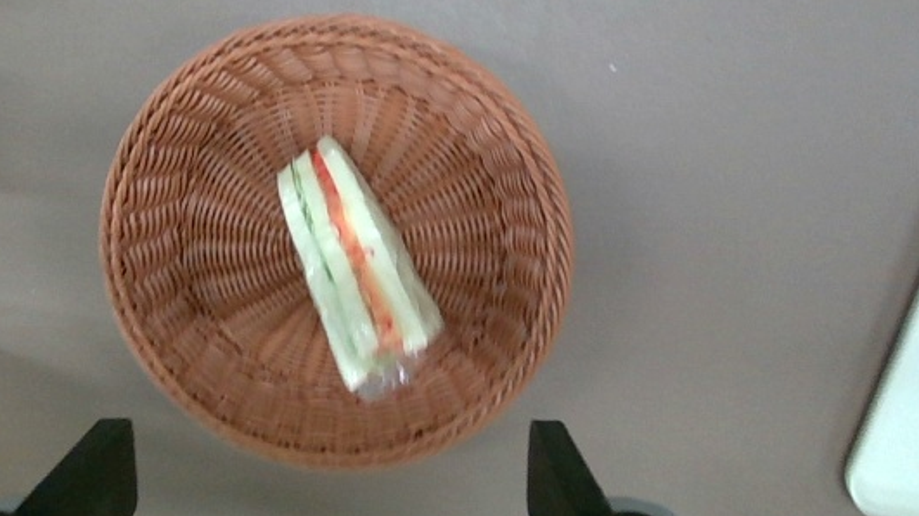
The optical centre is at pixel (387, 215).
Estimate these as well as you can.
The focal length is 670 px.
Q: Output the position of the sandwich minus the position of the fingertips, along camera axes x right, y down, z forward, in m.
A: -0.006, -0.025, 0.211
